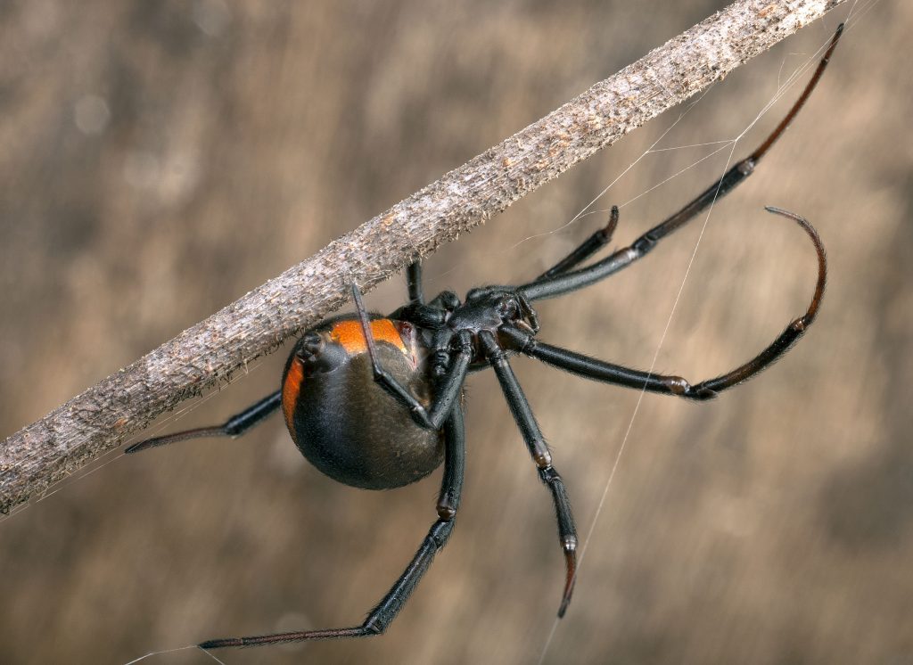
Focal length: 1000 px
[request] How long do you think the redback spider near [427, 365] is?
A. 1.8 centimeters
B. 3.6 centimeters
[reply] B.
